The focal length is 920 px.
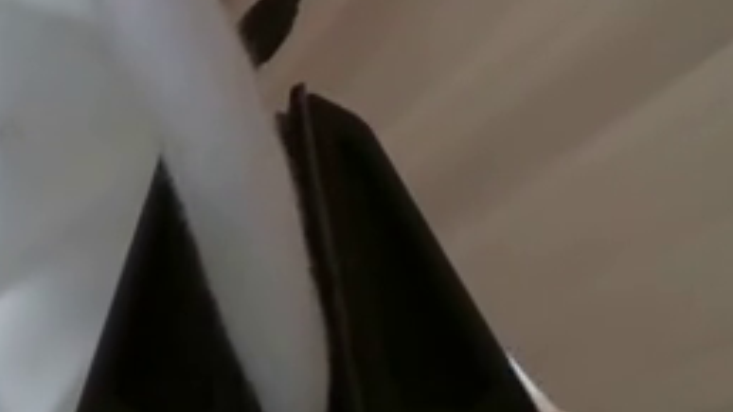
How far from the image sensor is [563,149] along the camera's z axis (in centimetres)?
111.2

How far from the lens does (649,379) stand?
148.8cm

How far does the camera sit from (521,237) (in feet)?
4.195

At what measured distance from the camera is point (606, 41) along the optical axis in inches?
37.67

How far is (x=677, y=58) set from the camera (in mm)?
950

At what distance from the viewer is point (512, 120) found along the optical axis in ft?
3.593

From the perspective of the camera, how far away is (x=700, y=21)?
90.2 cm

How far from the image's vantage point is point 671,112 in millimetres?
1012

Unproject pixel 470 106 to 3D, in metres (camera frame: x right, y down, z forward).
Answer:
(0.113, -0.116, 1.097)

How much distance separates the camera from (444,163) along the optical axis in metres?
1.198

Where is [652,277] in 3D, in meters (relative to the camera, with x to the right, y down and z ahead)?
(0.355, 0.089, 1.265)

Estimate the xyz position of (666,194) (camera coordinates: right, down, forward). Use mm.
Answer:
(332, -15, 1122)
